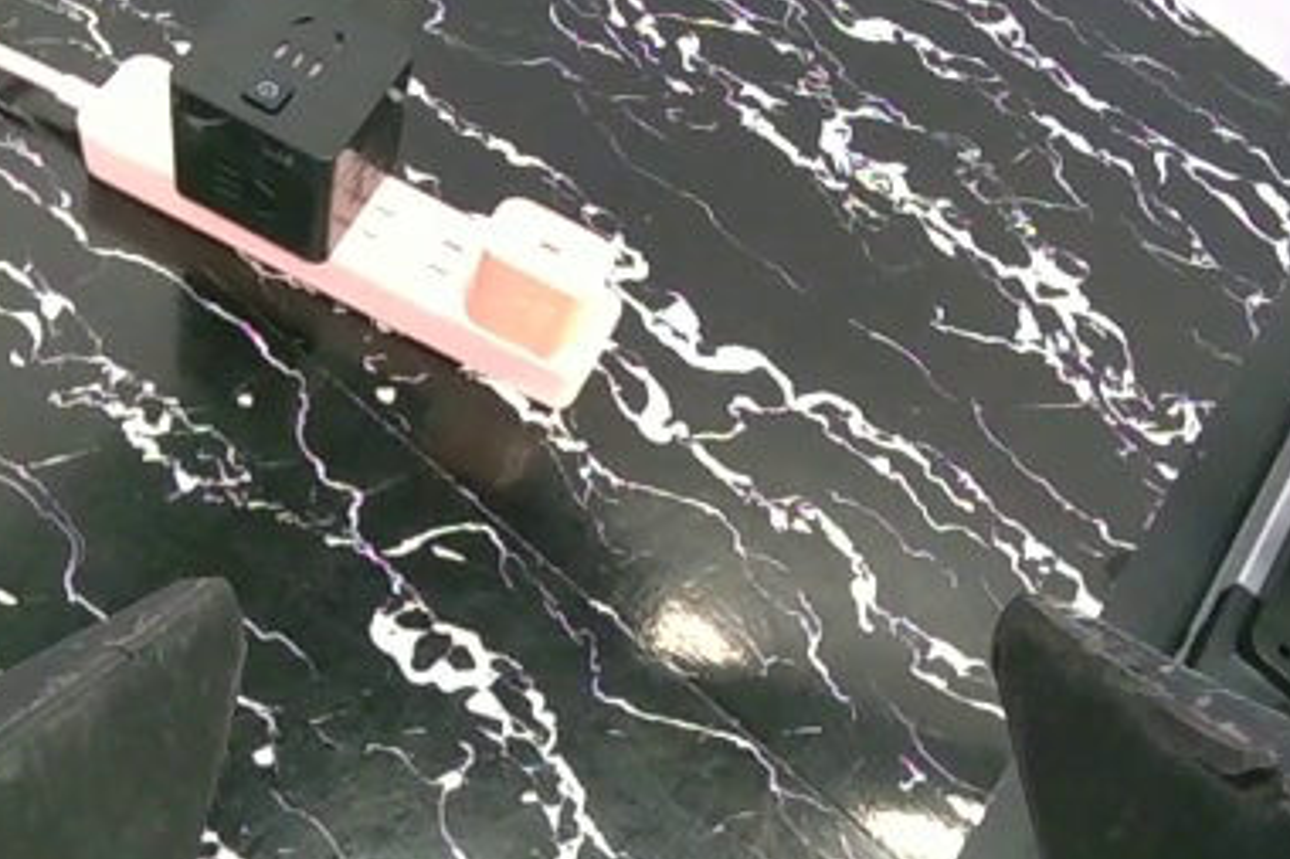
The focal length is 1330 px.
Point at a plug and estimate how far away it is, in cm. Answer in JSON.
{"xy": [286, 103], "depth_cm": 41.3}
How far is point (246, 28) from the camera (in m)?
0.42
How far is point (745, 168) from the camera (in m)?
0.58
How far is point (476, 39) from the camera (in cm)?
57.1
